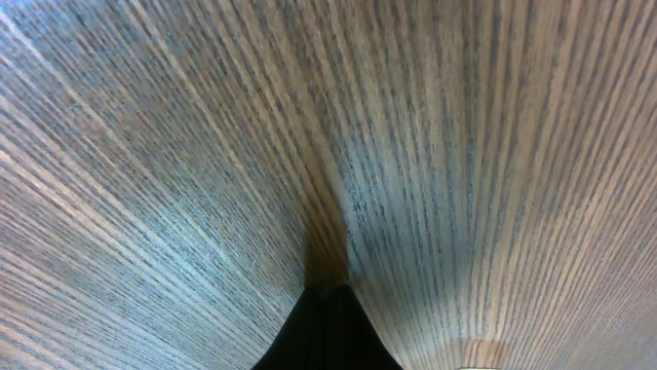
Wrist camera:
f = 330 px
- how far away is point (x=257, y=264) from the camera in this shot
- 0.086 meters
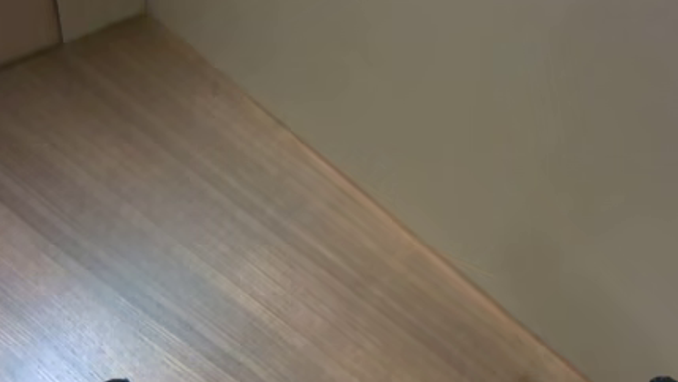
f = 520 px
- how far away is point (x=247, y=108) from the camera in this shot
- 0.642 meters
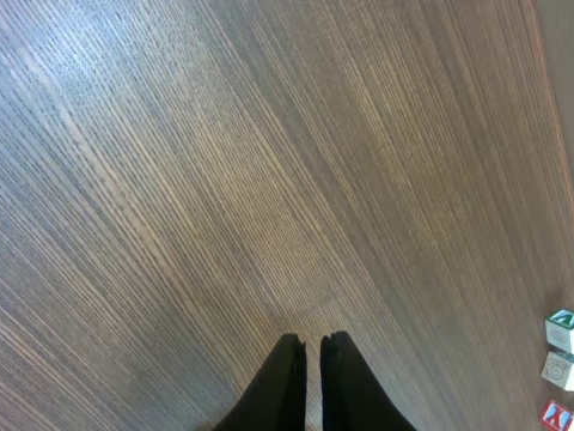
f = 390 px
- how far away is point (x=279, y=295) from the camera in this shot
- 0.287 meters
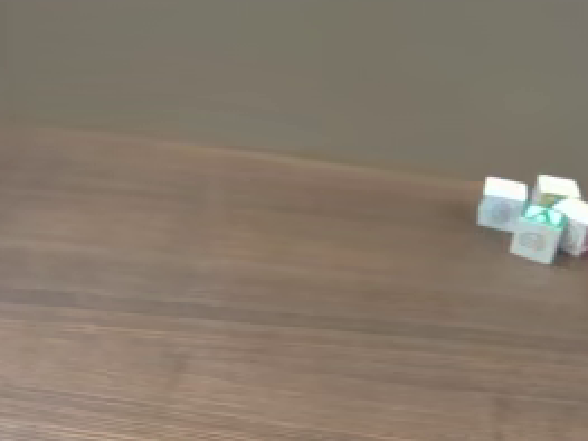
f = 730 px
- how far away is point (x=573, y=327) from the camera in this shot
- 0.439 meters
